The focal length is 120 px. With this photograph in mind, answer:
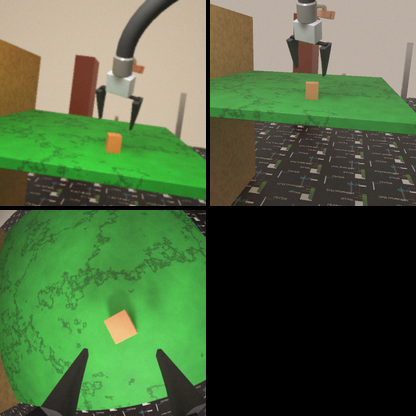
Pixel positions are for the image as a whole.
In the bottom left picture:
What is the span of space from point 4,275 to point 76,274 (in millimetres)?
423

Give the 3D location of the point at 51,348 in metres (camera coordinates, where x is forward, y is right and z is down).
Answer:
(0.292, -0.138, 0.094)

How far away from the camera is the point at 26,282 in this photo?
34.5 centimetres

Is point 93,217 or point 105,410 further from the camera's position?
point 105,410

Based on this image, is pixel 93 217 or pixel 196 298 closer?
pixel 196 298

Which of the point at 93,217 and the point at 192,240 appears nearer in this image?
the point at 192,240

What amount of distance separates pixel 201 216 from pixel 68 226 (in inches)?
70.38

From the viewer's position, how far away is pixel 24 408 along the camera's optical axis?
136.5 cm

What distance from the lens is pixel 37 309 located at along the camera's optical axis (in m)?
0.32

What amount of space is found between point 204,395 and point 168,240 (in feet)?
4.74

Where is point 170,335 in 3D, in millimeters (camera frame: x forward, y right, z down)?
(217, 137, 47)

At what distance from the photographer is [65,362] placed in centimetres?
27.8

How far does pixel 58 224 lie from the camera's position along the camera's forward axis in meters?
0.34

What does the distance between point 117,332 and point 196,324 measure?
0.578ft

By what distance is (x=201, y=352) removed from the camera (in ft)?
0.62

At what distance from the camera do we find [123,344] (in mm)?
242

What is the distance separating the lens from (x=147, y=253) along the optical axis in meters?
0.24

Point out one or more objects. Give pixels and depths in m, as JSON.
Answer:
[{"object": "block", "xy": [120, 327], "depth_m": 0.195}]
